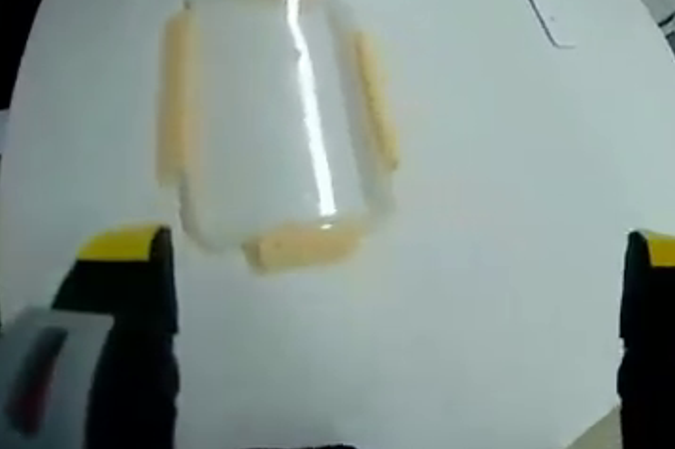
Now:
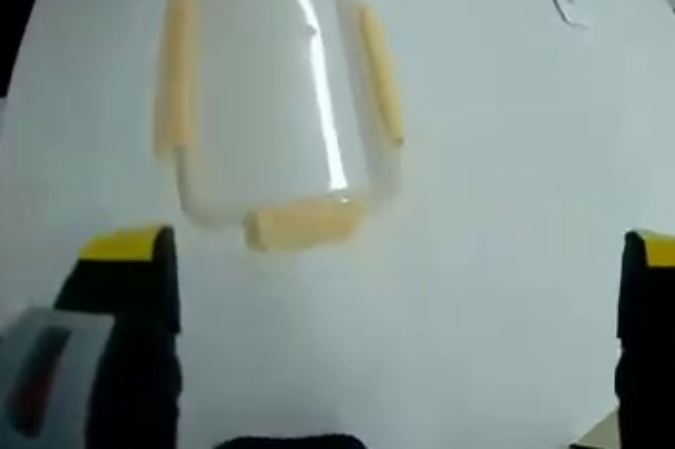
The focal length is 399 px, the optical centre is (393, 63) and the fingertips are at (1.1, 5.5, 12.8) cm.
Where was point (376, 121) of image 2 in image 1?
[370, 145]
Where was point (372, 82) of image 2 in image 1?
[367, 107]
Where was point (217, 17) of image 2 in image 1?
[213, 42]
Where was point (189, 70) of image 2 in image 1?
[187, 96]
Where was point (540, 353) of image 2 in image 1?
[533, 363]
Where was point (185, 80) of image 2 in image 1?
[184, 106]
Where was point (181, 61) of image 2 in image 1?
[180, 87]
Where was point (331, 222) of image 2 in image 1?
[329, 244]
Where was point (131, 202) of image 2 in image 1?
[129, 212]
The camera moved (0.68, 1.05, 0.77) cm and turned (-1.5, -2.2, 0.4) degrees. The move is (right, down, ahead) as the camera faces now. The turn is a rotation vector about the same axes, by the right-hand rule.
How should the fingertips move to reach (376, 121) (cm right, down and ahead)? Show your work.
Same point in image 1: (370, 145)
Lens distortion: small
Corrected for the turn = (370, 145) rotated by (1.5, 2.2, -0.4) degrees = (386, 134)
Shift in y = 134 - 121 = 13 px
Pixels from centre = 134 - 63 = 71 px
Depth = (focal length * move down - pixels from centre * move ahead) / shift = (399 * 1.05 - 71 * 0.77) / 13 = (418.95 - 54.67) / 13 = 364.28 / 13 = 28.0 cm
Right of the camera = (x - centre x) * depth / focal length = (376 - 393) * 28.0 / 399 = -1.2 cm
Down from the camera = (y - centre y) * depth / focal length = (121 - 63) * 28.0 / 399 = 4.1 cm
Offset = (right, down, depth) - fingertips = (-1.2, 4.1, 28.0) - (1.1, 5.5, 12.8) = (-2.3, -1.4, 15.2) cm
Between the fingers? no
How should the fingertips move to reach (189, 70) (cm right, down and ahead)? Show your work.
Same point in image 1: (187, 96)
Lens distortion: noticeable, but triangulation still works here
Corrected for the turn = (187, 96) rotated by (1.5, 2.2, -0.4) degrees = (207, 86)
Shift in x = 207 - 189 = 18 px
Pixels from centre = 207 - 393 = -186 px
Depth = (focal length * move right - pixels from centre * move ahead) / shift = (399 * 0.68 - (-186) * 0.77) / 18 = (271.32 - (-143.22)) / 18 = 414.54 / 18 = 23.0 cm
Right of the camera ~ -13.0 cm
Down from the camera ~ 0.4 cm
Offset = (right, down, depth) - fingertips = (-13.0, 0.4, 23.0) - (1.1, 5.5, 12.8) = (-14.1, -5.1, 10.2) cm
Between the fingers? no
